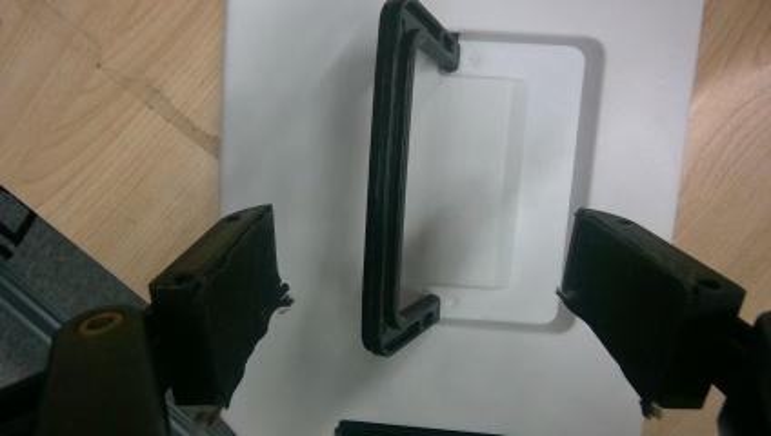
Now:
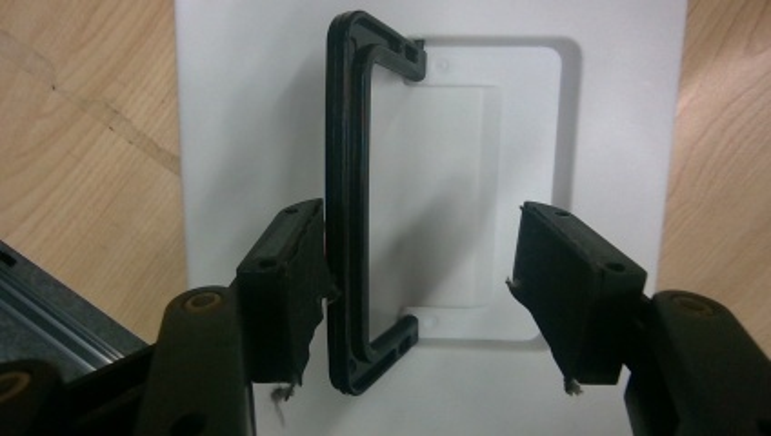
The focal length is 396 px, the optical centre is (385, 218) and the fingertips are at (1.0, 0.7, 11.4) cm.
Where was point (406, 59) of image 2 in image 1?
[444, 47]
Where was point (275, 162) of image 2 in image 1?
[313, 143]
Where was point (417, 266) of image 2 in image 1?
[441, 249]
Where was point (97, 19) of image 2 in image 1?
[146, 2]
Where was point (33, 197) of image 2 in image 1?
[68, 169]
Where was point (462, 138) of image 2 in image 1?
[490, 128]
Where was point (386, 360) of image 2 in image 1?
[412, 331]
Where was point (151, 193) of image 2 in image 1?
[184, 170]
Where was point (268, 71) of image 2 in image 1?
[310, 56]
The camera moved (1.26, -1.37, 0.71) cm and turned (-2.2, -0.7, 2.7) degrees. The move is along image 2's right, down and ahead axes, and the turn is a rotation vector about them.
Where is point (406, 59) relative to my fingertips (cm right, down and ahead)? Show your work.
Match in image 1: (444, 47)
Lens distortion: small
Corrected for the turn = (444, 47) rotated by (2.2, 0.7, -2.7) degrees = (441, 26)
Parallax in x = 441 - 406 = 35 px
Pixels from centre = 441 - 385 = 56 px
Depth = (focal length · move right - pixels from centre · move ahead) / parallax = (396 · 1.26 - 56 · 0.71) / 35 = (498.96 - 39.76) / 35 = 459.2 / 35 = 13.1 cm
Right of the camera = (x - centre x) · depth / focal length = (406 - 385) · 13.1 / 396 = 0.7 cm
Down from the camera = (y - centre y) · depth / focal length = (59 - 218) · 13.1 / 396 = -5.3 cm
Offset = (right, down, depth) - fingertips = (0.7, -5.3, 13.1) - (1.0, 0.7, 11.4) = (-0.3, -6.0, 1.7) cm
Between the fingers? no
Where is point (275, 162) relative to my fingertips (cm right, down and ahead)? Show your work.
Match in image 1: (313, 143)
Lens distortion: small
Corrected for the turn = (313, 143) rotated by (2.2, 0.7, -2.7) degrees = (314, 131)
Parallax in x = 314 - 275 = 39 px
Pixels from centre = 314 - 385 = -71 px
Depth = (focal length · move right - pixels from centre · move ahead) / parallax = (396 · 1.26 - (-71) · 0.71) / 39 = (498.96 - (-50.41)) / 39 = 549.37 / 39 = 14.1 cm
Right of the camera = (x - centre x) · depth / focal length = (275 - 385) · 14.1 / 396 = -3.9 cm
Down from the camera = (y - centre y) · depth / focal length = (162 - 218) · 14.1 / 396 = -2.0 cm
Offset = (right, down, depth) - fingertips = (-3.9, -2.0, 14.1) - (1.0, 0.7, 11.4) = (-4.9, -2.7, 2.7) cm
Between the fingers? no
